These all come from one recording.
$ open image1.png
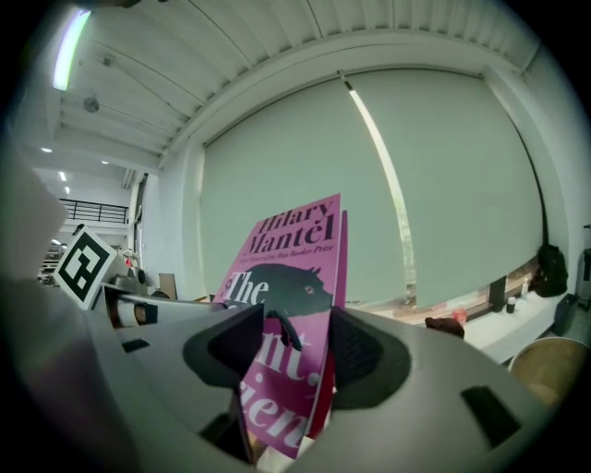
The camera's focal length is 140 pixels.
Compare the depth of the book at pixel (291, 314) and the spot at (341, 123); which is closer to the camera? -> The book at pixel (291, 314), it seems.
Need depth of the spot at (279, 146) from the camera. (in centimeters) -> 98.9 cm or so.
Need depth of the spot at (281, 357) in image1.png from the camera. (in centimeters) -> I'd estimate 8.0 cm.
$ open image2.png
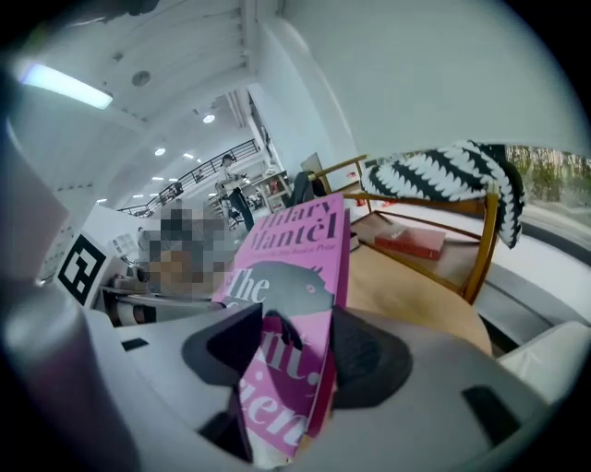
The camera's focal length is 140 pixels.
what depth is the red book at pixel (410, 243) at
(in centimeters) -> Its depth is about 42.2 cm.
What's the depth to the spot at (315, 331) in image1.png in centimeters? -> Depth: 8.2 cm.
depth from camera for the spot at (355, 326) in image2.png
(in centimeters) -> Approximately 6.2 cm.
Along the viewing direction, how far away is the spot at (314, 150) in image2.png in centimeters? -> That's 124.8 cm.
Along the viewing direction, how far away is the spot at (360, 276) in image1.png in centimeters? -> The depth is 74.4 cm.
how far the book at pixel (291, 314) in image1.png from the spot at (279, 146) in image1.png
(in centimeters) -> About 119.8 cm.
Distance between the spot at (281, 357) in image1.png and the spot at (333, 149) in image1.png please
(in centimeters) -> Straight line: 103.4 cm.
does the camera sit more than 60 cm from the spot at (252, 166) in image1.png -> Yes
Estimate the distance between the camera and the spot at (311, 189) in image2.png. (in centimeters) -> I'd estimate 100.5 cm.
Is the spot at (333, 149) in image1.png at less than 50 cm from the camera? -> No
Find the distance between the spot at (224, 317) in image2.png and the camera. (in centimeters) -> That's 6.3 cm.
